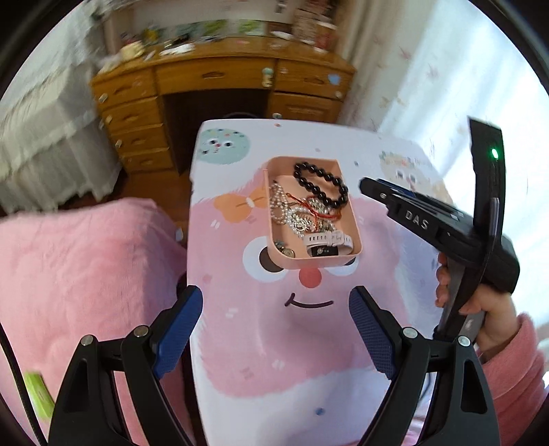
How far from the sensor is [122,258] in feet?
1.30

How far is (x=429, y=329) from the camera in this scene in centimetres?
26.9

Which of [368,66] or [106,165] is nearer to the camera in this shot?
[368,66]

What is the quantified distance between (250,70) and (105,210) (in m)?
0.71

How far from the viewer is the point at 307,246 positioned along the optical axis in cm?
27.8

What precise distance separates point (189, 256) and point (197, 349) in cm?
13.0

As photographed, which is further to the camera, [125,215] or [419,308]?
[125,215]

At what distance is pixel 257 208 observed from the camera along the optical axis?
1.094 feet

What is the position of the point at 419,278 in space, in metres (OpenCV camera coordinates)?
(0.267, 0.083, 0.312)

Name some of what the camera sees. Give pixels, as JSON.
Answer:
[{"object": "red cord", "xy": [327, 216]}, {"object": "pink tray", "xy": [355, 220]}]

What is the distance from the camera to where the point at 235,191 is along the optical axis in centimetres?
34.3

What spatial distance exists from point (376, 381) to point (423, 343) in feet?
0.84

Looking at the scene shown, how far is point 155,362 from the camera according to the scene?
0.196 ft

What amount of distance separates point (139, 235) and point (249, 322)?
0.37 meters

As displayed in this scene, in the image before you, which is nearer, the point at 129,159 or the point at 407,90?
the point at 407,90

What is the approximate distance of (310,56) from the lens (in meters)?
0.64

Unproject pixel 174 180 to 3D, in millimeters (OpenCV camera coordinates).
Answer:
(-570, -303, 1099)

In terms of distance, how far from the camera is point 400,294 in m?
0.29
